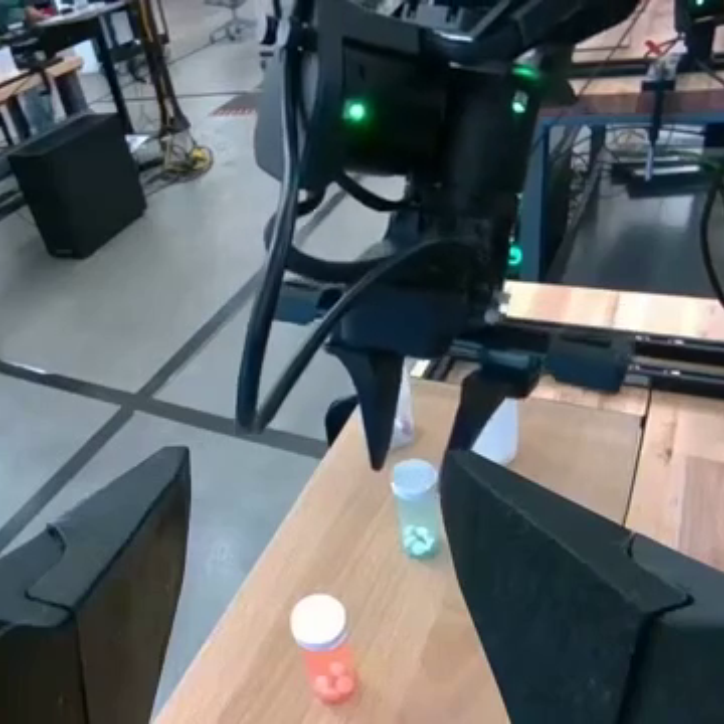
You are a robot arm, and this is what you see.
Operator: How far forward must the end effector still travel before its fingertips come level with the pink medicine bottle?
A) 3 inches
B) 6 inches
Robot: B
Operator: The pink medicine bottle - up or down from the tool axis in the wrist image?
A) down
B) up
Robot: A
